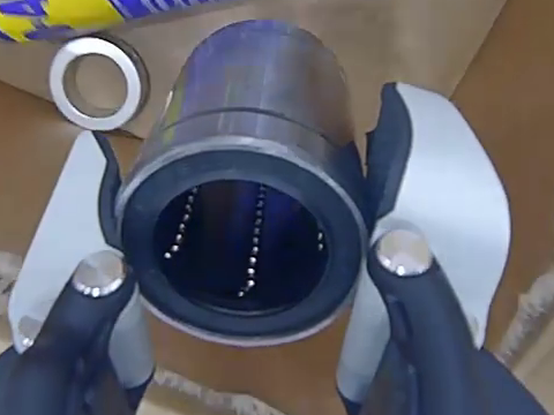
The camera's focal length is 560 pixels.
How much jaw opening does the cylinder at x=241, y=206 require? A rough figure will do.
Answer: approximately 5 centimeters
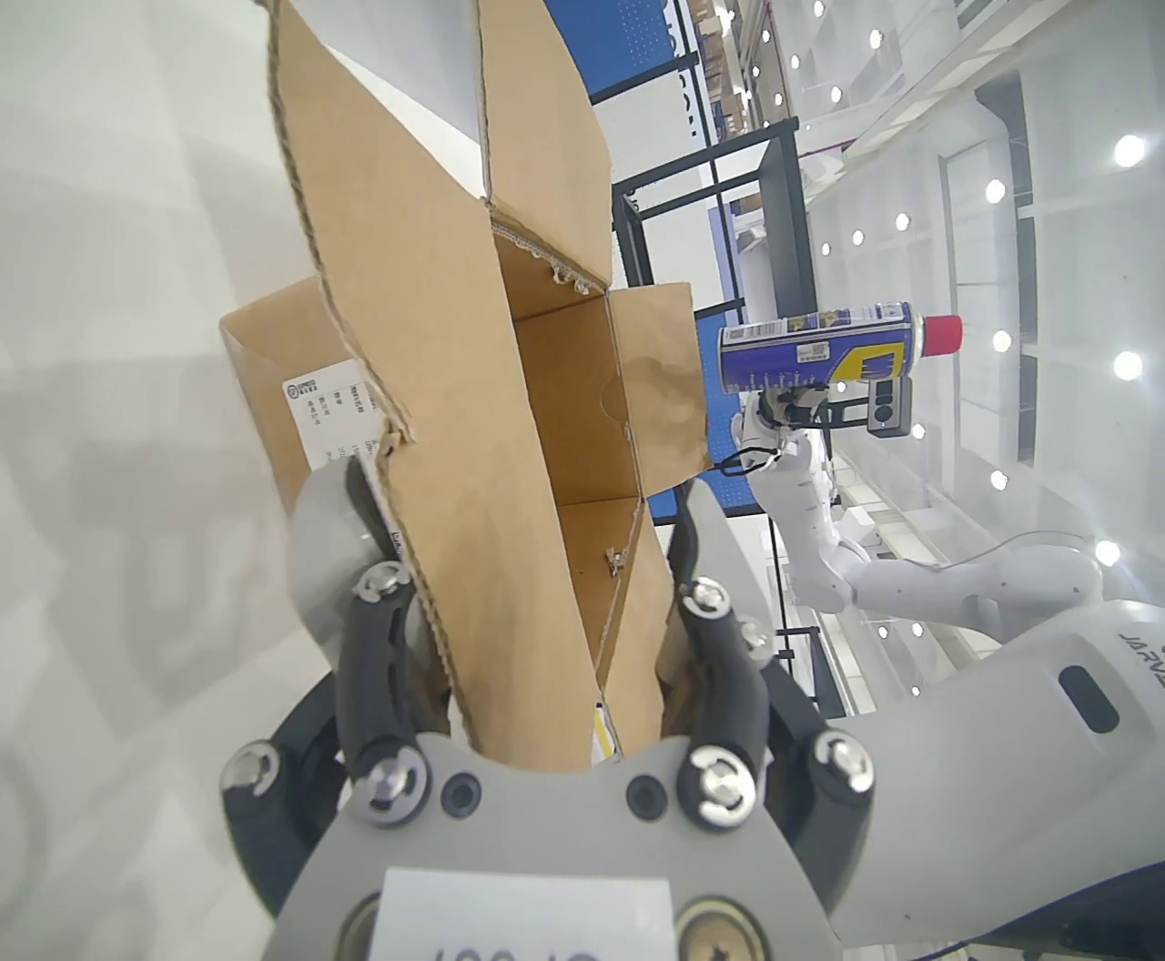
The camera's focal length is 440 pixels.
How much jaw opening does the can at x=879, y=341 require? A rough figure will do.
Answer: approximately 6 centimeters
